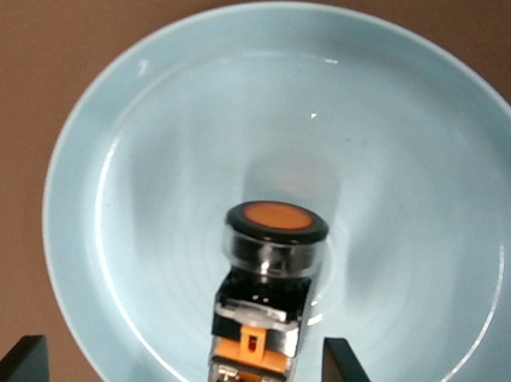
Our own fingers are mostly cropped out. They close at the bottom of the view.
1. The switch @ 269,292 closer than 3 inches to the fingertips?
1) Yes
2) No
1
